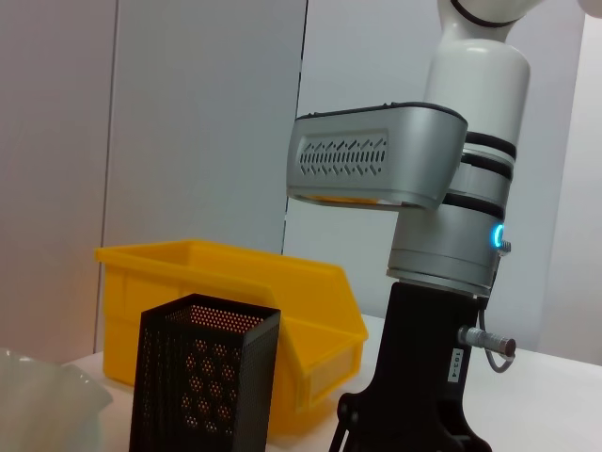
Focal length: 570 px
Roughly how far is the surface at (144,67) from the surface at (131,250) in the actual scene? -> around 19.9 centimeters
Distance of the surface at (131,250) from the lens? -> around 54.3 centimeters
What depth does the camera see the surface at (213,318) at? -> around 42.9 centimeters
How far is the surface at (213,318) from the surface at (598,144)? -> around 230.0 centimeters
between the surface at (304,396) and the surface at (383,81) which is further from camera -> the surface at (383,81)
depth from camera for the surface at (144,67) -> around 60.2 centimeters
